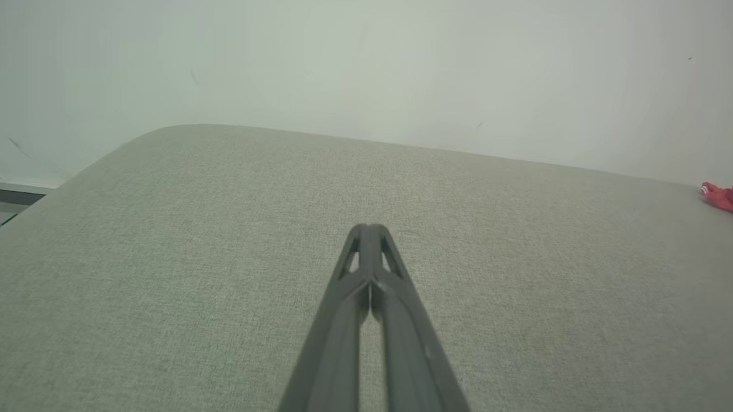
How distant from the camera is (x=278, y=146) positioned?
401mm

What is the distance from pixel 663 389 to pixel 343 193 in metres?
0.290

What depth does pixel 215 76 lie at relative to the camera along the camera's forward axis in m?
0.581

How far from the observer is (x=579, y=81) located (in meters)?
0.610

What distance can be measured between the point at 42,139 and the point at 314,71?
2.094 feet

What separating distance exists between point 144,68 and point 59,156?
0.327m

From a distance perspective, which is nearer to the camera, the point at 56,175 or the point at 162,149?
the point at 162,149

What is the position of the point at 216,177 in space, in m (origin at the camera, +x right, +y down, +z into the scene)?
(-0.158, -0.030, 0.315)

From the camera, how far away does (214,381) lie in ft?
0.518

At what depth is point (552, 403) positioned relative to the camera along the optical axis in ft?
0.565

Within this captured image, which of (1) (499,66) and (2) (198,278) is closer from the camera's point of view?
(2) (198,278)

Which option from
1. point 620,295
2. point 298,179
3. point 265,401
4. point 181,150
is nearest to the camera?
point 265,401

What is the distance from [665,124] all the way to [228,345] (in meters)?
0.925

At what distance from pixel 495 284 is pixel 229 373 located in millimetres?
198

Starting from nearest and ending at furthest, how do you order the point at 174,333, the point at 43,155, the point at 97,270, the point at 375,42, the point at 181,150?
the point at 174,333, the point at 97,270, the point at 181,150, the point at 375,42, the point at 43,155

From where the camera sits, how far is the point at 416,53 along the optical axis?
1.893 ft

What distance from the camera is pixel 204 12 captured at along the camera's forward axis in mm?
529

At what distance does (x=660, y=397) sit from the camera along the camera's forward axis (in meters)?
0.183

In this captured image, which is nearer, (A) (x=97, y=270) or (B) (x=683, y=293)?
(A) (x=97, y=270)

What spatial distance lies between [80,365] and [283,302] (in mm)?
118

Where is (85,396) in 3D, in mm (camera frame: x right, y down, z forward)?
(-149, 101, 140)

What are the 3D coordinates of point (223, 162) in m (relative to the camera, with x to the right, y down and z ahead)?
(-0.166, -0.050, 0.345)

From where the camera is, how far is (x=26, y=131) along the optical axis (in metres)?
0.615
